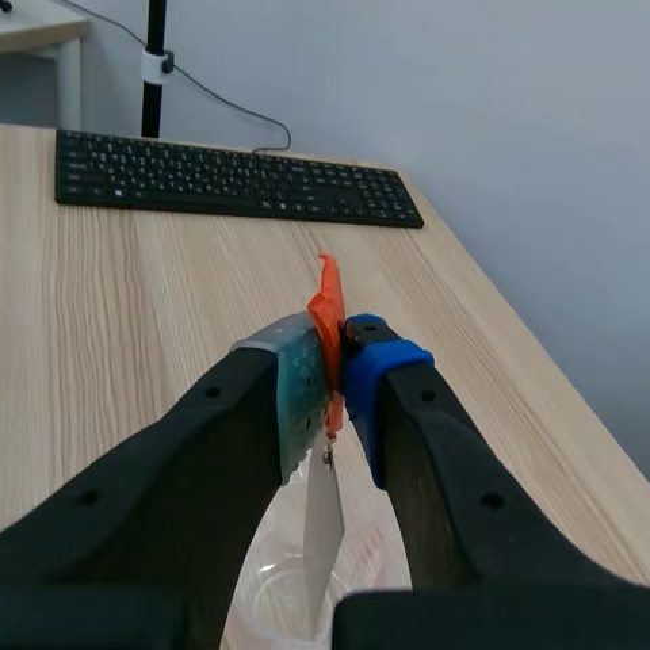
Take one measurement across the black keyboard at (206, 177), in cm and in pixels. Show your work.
Real size ~ 40.7 cm
Edge pixels: (56, 167), (406, 191)
Size in the image = sqrt((406 - 56)**2 + (191 - 167)**2) = 351 px
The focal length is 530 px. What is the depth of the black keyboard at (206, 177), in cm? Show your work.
Depth = focal length * real size / size in the image = 530 * 40.7 / 351 = 61.5 cm
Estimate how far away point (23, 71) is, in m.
0.786
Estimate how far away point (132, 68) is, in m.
0.826
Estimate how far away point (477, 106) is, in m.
0.725
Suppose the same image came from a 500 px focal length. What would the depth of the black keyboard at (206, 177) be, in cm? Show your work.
Depth = focal length * real size / size in the image = 500 * 40.7 / 351 = 58.0 cm
